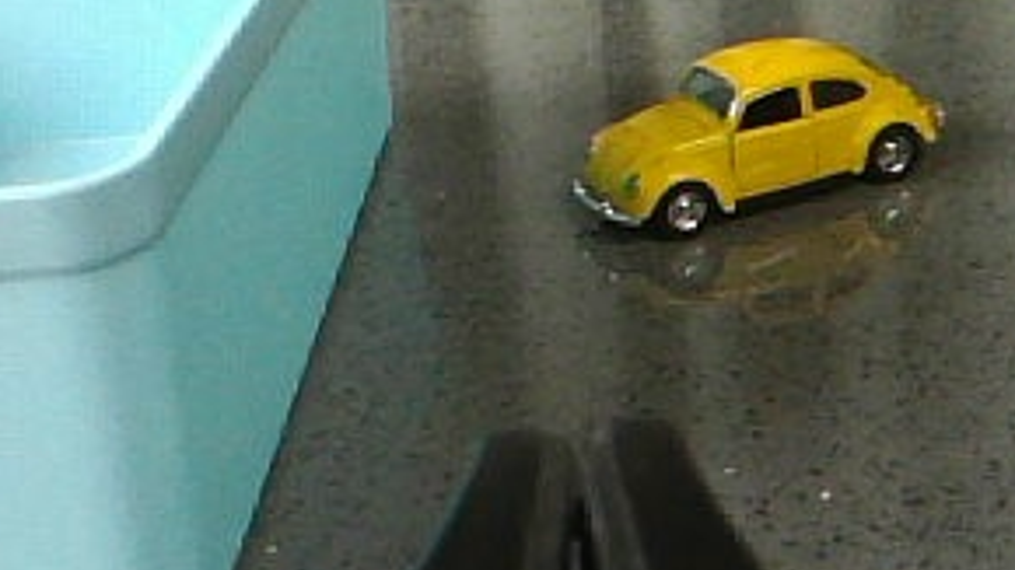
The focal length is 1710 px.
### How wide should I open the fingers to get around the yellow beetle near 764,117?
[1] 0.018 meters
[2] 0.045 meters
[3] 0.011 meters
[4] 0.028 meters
2

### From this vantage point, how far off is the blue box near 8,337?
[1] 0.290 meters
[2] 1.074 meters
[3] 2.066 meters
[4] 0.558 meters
1

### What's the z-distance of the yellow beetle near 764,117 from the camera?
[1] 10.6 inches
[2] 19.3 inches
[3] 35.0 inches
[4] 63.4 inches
2

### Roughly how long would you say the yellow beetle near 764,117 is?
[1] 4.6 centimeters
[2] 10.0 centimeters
2

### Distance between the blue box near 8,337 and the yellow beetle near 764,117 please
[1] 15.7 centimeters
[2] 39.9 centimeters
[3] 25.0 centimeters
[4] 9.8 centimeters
3

